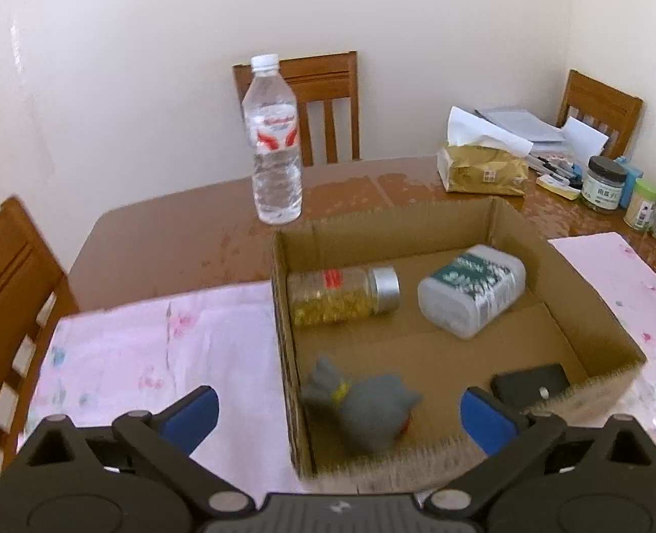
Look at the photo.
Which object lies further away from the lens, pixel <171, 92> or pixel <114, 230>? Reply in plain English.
Pixel <171, 92> sits farther back.
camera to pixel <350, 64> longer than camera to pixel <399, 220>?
yes
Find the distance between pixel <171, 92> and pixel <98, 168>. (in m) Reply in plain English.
Just about 0.386 m.
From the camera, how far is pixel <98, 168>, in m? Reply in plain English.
Close to 1.150 m.
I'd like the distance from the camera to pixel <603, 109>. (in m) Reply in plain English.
Roughly 1.046 m from the viewpoint.
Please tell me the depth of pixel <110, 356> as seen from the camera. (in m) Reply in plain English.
It's about 0.331 m away.
